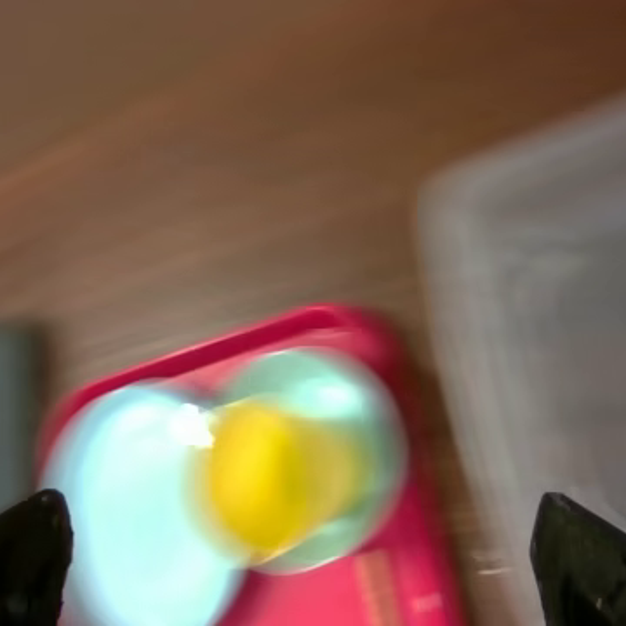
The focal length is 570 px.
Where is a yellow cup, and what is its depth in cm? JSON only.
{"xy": [284, 459], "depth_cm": 26.6}
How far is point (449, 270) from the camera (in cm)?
34.1
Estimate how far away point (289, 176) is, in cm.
41.2
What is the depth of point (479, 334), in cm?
32.3
